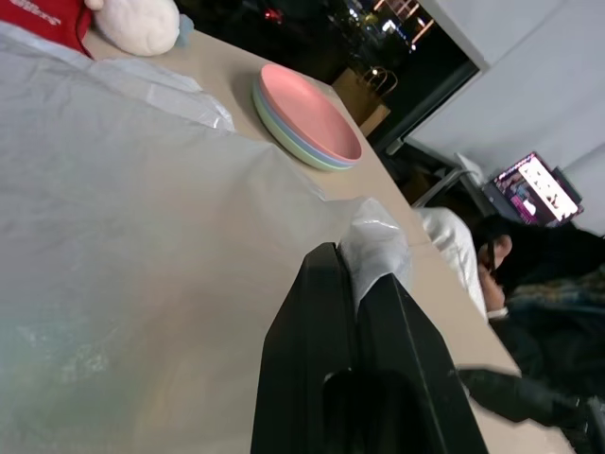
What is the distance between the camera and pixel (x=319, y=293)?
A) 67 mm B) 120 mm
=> A) 67 mm
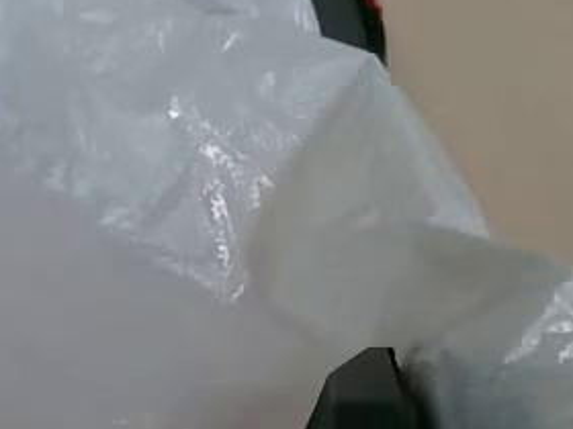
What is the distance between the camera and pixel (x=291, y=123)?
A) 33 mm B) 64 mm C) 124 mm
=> C) 124 mm
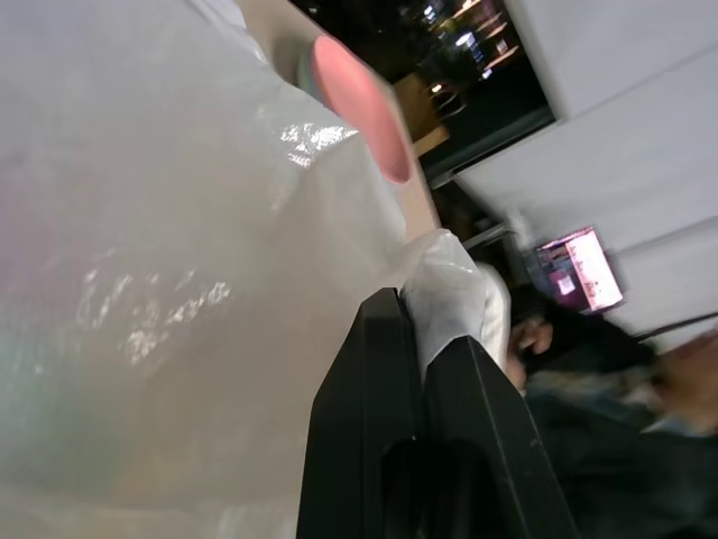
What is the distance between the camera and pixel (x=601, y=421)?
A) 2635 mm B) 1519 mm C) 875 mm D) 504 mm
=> C) 875 mm
